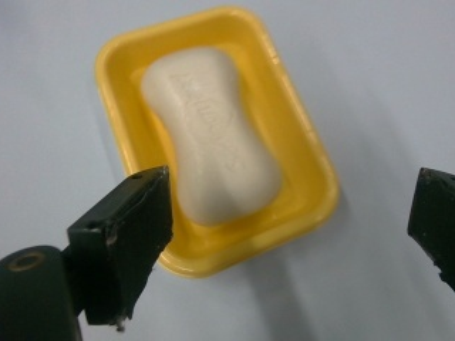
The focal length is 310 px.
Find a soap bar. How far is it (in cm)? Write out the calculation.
Location: (228, 172)
Edge pixels: (178, 51), (240, 216)
Apparent size = sqrt((240 - 178)^2 + (216 - 51)^2) = 176 px
True size: about 8.7 cm
Depth = focal length * true size / apparent size = 310 * 8.7 / 176 = 15.3 cm
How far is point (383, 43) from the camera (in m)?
0.215
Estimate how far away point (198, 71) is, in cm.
15.0
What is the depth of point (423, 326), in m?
0.169
